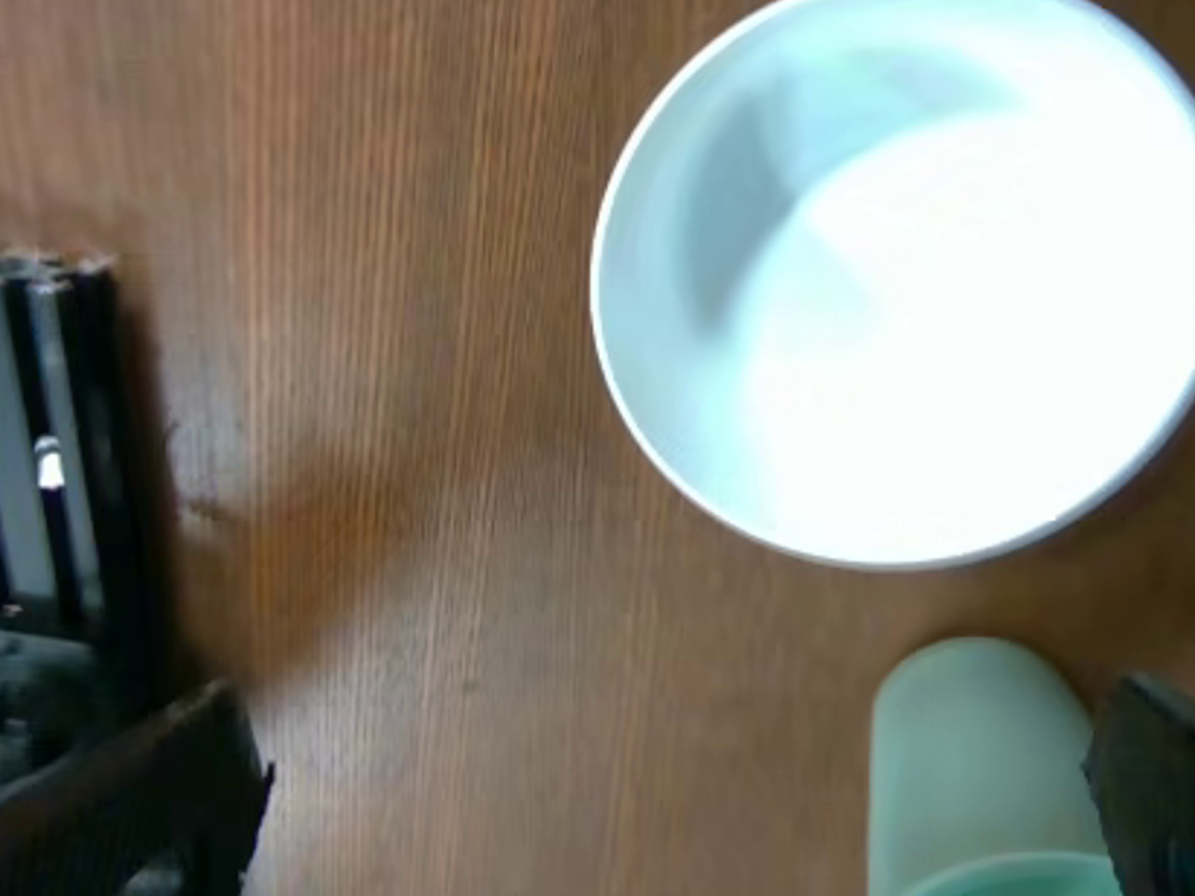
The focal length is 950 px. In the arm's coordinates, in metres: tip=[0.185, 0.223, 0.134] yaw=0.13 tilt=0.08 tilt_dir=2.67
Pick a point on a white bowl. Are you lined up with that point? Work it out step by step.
White bowl: at (911, 245)
Where the gripper would land: (725, 296)
Offset right in the picture ≈ 0.044 m
Offset up in the picture ≈ 0.013 m
Picture right, in the arm's axes = (cos(yaw), sin(yaw)) = (cos(0.13), sin(0.13)) = (0.992, 0.130)
Picture up, in the arm's axes = (-sin(yaw), cos(yaw)) = (-0.130, 0.992)
Move = offset right × picture right + offset up × picture up = 0.044 × (0.992, 0.130) + 0.013 × (-0.130, 0.992) = (0.042, 0.019) m
New position = tip + move = (0.185, 0.223) + (0.042, 0.019) = (0.227, 0.242) m
Distance to move = √(0.042² + 0.019²) = 0.046 m
Lined up (within 0.02 m)? 0.046 ≥ 0.02, so no
